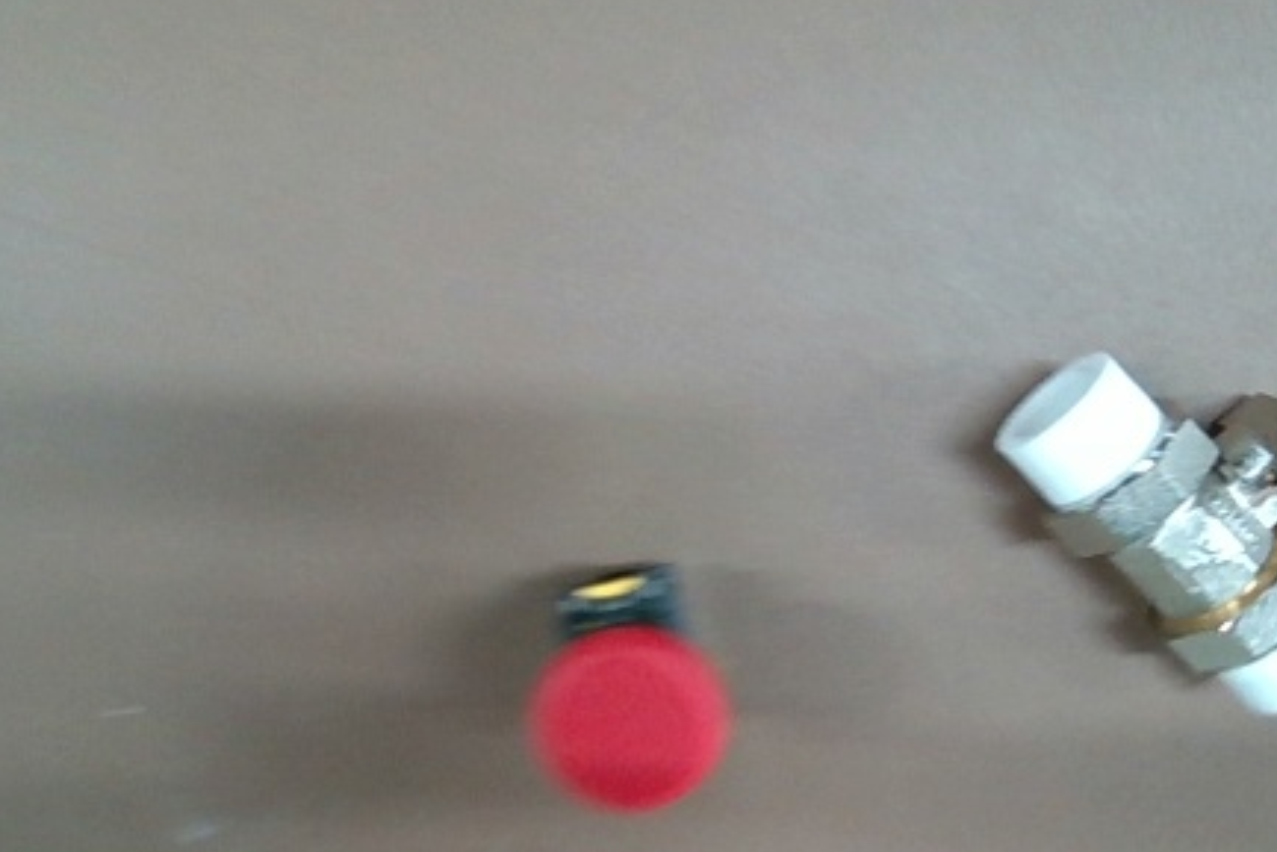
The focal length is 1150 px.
If the red button @ x=629, y=711 is towed to the left on screen, is it being pulled toward the white-capped metal fitting @ x=1181, y=540?
=> No
Suppose the robot picks up the white-capped metal fitting @ x=1181, y=540, then the red button @ x=629, y=711. Which way does its hand move between the picks, left or right?
=> Left
